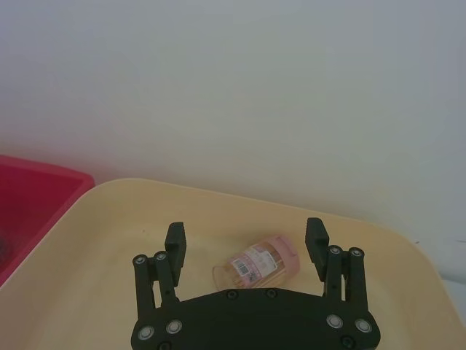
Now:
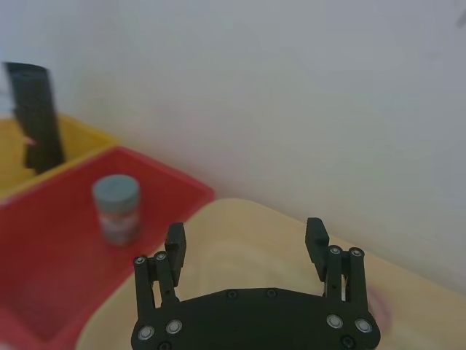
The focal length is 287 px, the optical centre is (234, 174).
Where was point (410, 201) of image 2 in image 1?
[295, 140]
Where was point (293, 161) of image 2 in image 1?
[173, 123]
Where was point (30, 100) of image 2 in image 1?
out of view
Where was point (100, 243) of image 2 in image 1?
out of view
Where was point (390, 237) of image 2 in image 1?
[286, 180]
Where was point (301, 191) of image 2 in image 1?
[191, 154]
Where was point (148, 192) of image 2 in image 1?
[13, 196]
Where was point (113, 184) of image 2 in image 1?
out of view
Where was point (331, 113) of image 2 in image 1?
[197, 60]
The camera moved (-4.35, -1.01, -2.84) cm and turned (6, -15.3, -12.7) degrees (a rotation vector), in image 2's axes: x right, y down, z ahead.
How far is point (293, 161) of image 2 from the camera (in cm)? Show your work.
Same point in image 1: (173, 123)
Lens distortion: small
With the camera's turn undone = (173, 123) rotated by (-6, 15.3, 12.7) degrees = (259, 151)
Shift in x = 259 - 293 = -34 px
Pixels from centre = 259 - 234 = 25 px
Depth = (focal length * move right - pixels from centre * move ahead) / shift = (287 * (-4.35) - 25 * (-2.84)) / (-34) = (-1248.45 - (-71)) / (-34) = -1177.45 / (-34) = 34.6 cm
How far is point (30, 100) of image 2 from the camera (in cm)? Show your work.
Same point in image 1: out of view, so can't triangulate
Depth: about 35.5 cm
